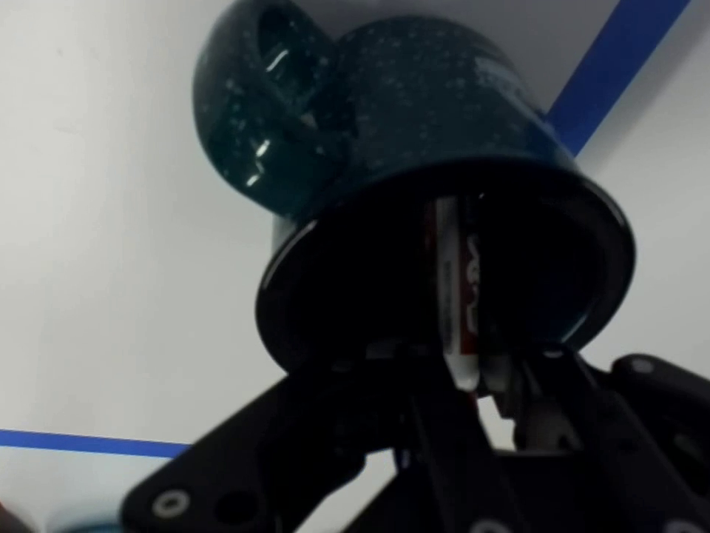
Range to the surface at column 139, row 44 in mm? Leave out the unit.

182

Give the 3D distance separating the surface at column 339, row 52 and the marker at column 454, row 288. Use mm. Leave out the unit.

82

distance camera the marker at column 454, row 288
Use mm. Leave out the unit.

158

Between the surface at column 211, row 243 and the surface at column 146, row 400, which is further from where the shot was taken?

surface at column 146, row 400

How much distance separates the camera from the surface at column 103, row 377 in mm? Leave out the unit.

318

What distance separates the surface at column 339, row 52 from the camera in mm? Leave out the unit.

171

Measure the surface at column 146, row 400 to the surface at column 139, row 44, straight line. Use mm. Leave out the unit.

232

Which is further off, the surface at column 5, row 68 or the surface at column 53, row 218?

surface at column 53, row 218

